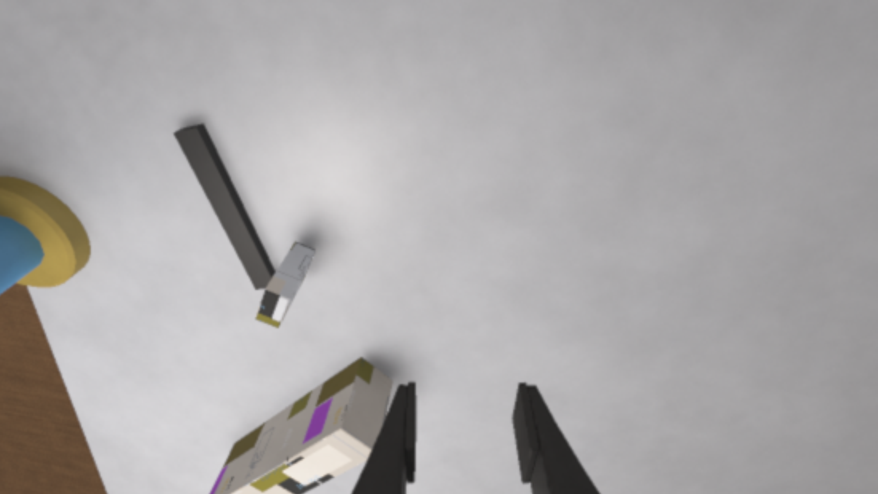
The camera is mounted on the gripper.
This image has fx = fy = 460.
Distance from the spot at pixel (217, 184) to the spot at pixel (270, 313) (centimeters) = 9.6
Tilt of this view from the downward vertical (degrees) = 32
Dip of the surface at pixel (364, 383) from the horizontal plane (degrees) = 89
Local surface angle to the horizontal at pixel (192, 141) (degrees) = 1
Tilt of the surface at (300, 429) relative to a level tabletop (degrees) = 90
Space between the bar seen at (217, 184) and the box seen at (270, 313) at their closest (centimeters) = 0.9
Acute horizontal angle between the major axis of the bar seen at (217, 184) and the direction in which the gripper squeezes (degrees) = 77
